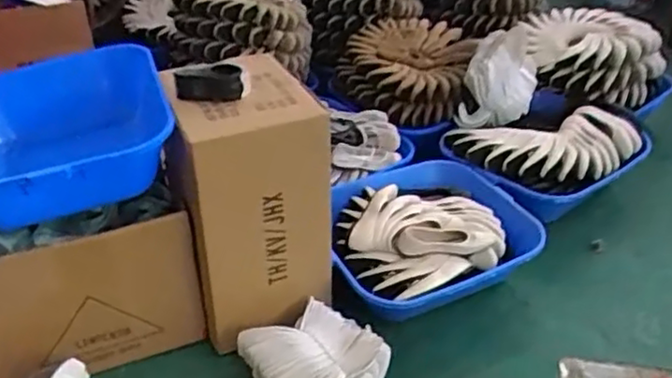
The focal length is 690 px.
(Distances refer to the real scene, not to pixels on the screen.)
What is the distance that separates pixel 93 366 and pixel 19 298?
24.6cm

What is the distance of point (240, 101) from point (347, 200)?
0.59 meters

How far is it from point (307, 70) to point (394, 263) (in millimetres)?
1184

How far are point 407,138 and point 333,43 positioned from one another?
1.956 ft

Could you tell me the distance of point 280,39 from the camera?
259.8cm

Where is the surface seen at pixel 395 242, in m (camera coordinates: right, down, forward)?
(0.155, 0.140, 1.790)

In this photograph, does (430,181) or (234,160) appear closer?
(234,160)

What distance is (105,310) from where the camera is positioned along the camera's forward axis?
164.9cm

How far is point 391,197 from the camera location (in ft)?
6.11

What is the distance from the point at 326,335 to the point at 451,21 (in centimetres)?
158.3

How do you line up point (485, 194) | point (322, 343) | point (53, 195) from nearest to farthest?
point (53, 195) → point (322, 343) → point (485, 194)

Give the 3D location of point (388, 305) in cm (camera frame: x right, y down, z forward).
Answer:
(13.3, 29.2, 172.2)

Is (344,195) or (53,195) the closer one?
(53,195)

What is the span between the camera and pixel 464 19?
271.5 centimetres

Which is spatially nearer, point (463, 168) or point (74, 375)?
point (74, 375)

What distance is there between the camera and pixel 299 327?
1718 mm

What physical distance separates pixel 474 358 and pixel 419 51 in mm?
1167

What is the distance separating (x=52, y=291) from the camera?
166.4cm

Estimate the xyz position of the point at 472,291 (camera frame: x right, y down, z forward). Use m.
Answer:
(0.352, 0.265, 1.778)

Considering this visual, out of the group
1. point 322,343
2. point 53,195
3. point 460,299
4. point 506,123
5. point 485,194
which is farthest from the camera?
point 506,123

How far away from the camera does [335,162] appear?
7.196 feet

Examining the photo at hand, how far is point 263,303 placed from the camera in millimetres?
1712

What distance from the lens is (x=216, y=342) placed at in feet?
5.66
